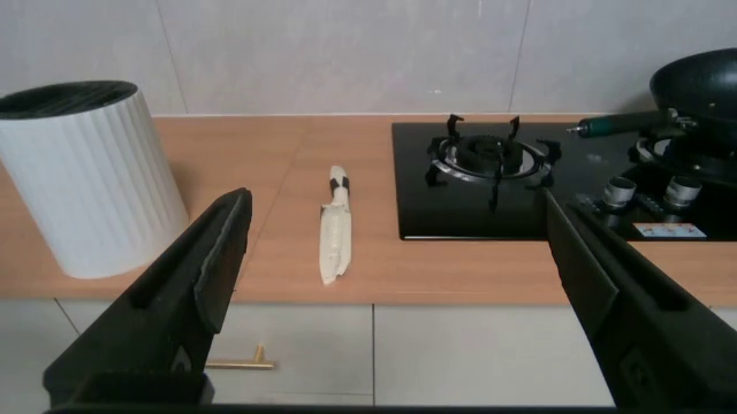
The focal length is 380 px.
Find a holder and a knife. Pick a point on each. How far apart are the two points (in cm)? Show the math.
Holder: at (86, 177), depth ≈ 38.9 cm
Knife: at (334, 230), depth ≈ 51.4 cm
Offset across the image ≈ 25.7 cm
Depth offset = 51.4 - 38.9 = 12.5 cm
Straight-line distance = sqrt(offset across the image^2 + depth offset^2) = sqrt(25.7^2 + 12.5^2) = 28.6 cm
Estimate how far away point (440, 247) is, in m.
0.502
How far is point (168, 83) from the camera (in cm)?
90.3
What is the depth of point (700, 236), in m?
0.520
